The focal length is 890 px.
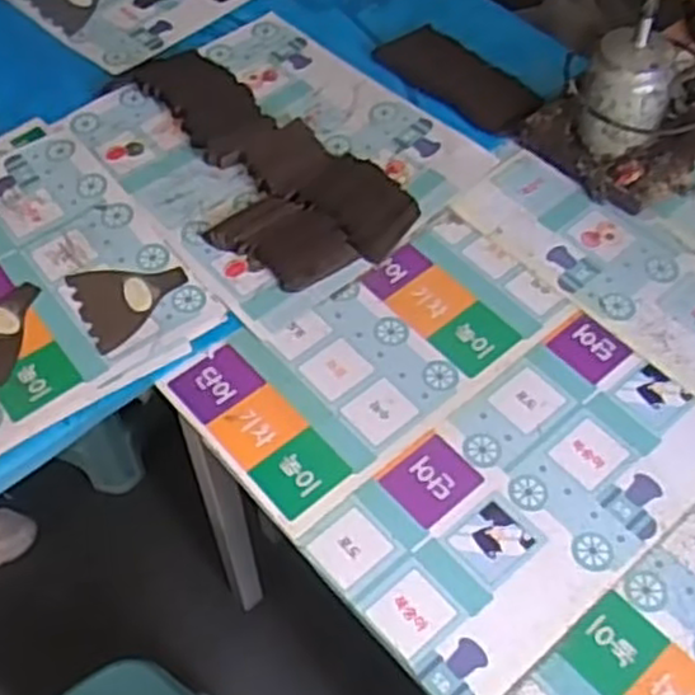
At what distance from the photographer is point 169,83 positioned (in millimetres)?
1189

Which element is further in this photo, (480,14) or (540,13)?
(540,13)

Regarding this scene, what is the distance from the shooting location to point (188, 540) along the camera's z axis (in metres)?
1.61

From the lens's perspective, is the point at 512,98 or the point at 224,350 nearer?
the point at 224,350

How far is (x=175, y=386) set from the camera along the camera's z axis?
957 millimetres

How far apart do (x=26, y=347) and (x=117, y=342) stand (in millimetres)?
101

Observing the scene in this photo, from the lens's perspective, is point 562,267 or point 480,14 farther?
point 480,14

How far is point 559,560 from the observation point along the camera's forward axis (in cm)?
86.3

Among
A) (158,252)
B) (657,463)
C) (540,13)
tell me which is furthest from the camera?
(540,13)

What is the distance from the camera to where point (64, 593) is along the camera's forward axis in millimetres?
1601

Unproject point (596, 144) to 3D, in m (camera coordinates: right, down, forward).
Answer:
(0.299, -0.244, 1.082)

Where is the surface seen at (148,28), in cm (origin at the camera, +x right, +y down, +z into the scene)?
(-28.4, -45.2, 126.5)

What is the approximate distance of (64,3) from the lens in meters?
1.29

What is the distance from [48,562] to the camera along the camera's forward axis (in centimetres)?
160.2

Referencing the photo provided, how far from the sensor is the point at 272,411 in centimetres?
94.6

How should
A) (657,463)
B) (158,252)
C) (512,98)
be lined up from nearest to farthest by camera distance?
(657,463) < (158,252) < (512,98)

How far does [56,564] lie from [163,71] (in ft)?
3.01

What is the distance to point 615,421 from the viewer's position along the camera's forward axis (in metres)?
0.94

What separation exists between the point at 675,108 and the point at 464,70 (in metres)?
0.27

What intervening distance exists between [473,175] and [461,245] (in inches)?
3.48

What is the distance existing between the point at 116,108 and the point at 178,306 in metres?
0.34

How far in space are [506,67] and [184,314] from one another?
0.55m

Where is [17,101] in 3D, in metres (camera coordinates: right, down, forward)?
(-0.441, -0.328, 1.179)
